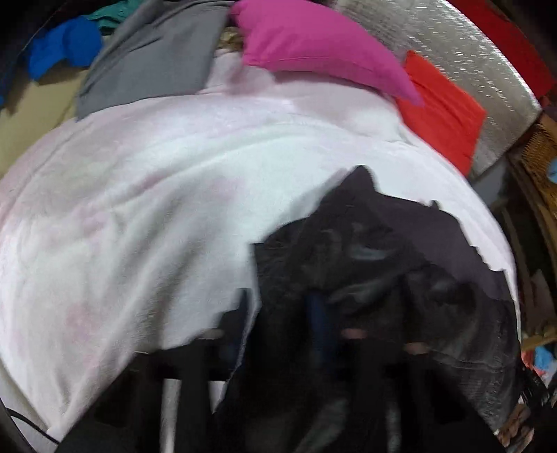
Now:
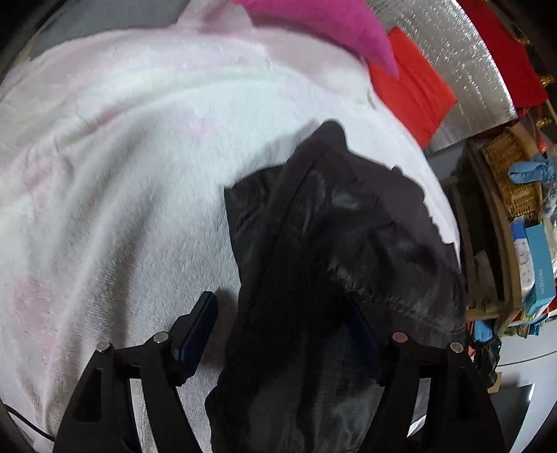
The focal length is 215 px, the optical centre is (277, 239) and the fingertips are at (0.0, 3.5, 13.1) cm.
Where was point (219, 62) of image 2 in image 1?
[248, 123]
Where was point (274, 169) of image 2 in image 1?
[301, 222]
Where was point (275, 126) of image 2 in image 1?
[304, 180]
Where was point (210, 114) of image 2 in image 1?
[242, 175]
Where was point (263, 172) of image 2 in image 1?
[289, 226]
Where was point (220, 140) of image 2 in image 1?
[251, 200]
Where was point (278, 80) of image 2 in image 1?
[305, 133]
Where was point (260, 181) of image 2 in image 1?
[283, 235]
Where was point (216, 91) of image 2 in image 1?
[246, 153]
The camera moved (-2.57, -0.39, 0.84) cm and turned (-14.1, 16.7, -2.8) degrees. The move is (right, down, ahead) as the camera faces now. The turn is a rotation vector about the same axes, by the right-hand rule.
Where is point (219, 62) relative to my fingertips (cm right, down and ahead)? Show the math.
Same point in image 1: (248, 123)
Lens distortion: too large to triangulate
Depth ≈ 17.2 cm
Right of the camera ≈ -6.5 cm
Down from the camera ≈ -19.7 cm
From the fingertips = (right, down, depth) − fingertips = (-6.5, -19.7, 17.2) − (0.0, 3.5, 13.1) = (-6.5, -23.2, 4.1) cm
Is that point where the fingertips would close? no
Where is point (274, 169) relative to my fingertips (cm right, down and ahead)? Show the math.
Same point in image 1: (301, 222)
Lens distortion: small
Corrected for the turn = (301, 222) rotated by (14.1, -16.7, 2.8) degrees = (239, 165)
Parallax in x = 239 − 274 = -35 px
Pixels from centre = 239 − 277 = -38 px
Depth = (focal length × move right − pixels from centre × move ahead) ÷ parallax = (215 × (-2.57) − (-38) × 0.84) ÷ (-35) = (-552.55 − (-31.92)) ÷ (-35) = -520.63 ÷ (-35) = 14.9 cm
Right of the camera ≈ -0.3 cm
Down from the camera ≈ -5.0 cm
From the fingertips = (right, down, depth) − fingertips = (-0.3, -5.0, 14.9) − (0.0, 3.5, 13.1) = (-0.3, -8.5, 1.8) cm
Is that point where the fingertips would close? no
